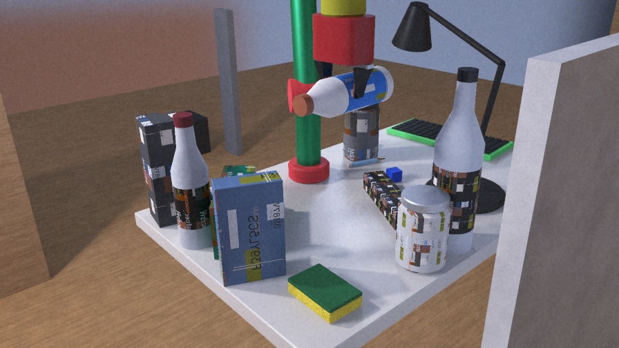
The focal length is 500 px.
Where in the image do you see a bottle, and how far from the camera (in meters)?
[460,161], 0.766 meters

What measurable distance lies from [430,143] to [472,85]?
1.831 feet

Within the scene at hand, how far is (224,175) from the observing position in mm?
905

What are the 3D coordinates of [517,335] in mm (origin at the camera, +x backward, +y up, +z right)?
(-385, -124, 159)

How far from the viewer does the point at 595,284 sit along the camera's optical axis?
0.493 meters

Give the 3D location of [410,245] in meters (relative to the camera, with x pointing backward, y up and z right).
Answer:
(-0.769, -0.109, 0.155)

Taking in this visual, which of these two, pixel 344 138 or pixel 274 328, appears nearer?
pixel 274 328

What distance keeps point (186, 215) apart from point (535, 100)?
2.084ft

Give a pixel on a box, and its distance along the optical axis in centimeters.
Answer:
(158, 163), 88.2 centimeters

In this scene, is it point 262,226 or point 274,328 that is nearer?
point 274,328

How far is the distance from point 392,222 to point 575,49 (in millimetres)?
612

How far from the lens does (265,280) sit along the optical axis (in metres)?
0.777

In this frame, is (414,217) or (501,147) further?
(501,147)

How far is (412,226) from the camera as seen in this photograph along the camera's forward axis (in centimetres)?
75.6

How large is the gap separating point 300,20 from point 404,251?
50.7cm

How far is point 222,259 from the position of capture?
0.743m

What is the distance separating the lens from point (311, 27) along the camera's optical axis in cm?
100.6

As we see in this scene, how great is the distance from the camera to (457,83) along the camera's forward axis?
29.64 inches

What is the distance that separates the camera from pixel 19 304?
6.928 feet
